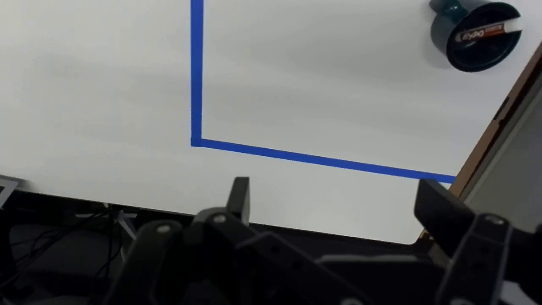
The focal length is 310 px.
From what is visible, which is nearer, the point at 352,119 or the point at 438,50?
the point at 438,50

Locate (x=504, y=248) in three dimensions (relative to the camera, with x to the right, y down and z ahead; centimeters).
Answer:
(6.8, 2.8, 9.2)

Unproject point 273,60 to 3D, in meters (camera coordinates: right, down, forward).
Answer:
(0.000, -0.180, 0.599)

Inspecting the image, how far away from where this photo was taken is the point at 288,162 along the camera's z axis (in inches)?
29.03

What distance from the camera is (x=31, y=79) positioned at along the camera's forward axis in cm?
66.1

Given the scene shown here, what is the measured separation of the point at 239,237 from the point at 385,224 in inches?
31.64

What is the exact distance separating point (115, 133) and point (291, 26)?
1.542 feet

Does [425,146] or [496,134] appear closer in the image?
[425,146]

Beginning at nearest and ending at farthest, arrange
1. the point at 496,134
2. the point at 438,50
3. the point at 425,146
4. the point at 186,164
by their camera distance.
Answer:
1. the point at 438,50
2. the point at 425,146
3. the point at 186,164
4. the point at 496,134

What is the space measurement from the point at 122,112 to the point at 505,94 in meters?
0.79

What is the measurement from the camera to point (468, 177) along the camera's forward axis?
163.9 centimetres

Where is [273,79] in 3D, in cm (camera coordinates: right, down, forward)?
(0.1, -14.9, 62.1)

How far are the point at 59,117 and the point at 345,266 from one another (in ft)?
2.66

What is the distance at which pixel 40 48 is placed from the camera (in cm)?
62.1

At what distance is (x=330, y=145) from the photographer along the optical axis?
0.70 meters

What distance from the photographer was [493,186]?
4.924 feet

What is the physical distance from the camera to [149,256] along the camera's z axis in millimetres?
94

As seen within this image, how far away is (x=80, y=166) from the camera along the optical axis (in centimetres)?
79.2

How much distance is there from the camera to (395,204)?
0.78 m

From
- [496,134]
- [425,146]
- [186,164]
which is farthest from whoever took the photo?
[496,134]

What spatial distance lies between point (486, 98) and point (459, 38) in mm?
174

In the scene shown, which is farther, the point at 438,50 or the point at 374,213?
the point at 374,213

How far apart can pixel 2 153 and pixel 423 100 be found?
100.7 cm
